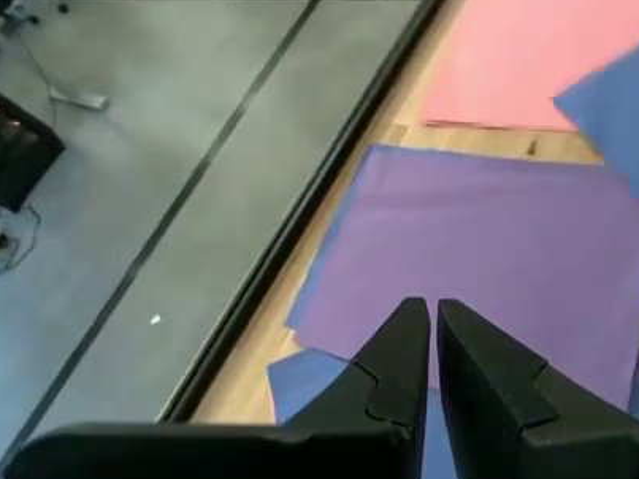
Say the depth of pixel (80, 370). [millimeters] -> 2240 millimeters
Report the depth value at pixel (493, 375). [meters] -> 0.069 meters
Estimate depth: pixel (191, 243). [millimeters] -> 2267 millimeters
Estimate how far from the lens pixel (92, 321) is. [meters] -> 2.346 meters
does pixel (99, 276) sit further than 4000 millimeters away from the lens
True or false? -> false
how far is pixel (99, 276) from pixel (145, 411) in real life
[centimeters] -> 79.7 centimeters
